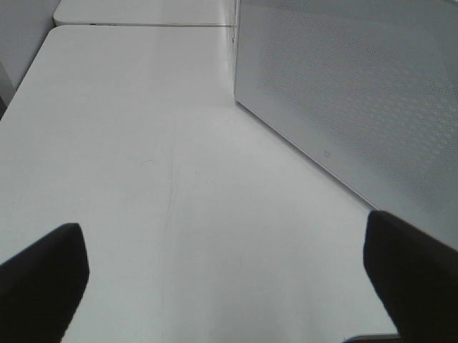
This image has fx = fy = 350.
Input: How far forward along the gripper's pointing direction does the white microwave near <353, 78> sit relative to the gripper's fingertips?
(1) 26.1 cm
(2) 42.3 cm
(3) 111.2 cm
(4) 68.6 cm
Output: 1
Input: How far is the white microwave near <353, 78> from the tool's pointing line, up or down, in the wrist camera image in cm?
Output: 1.8 cm up
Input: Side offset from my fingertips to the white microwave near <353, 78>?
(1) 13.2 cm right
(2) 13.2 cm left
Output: 1
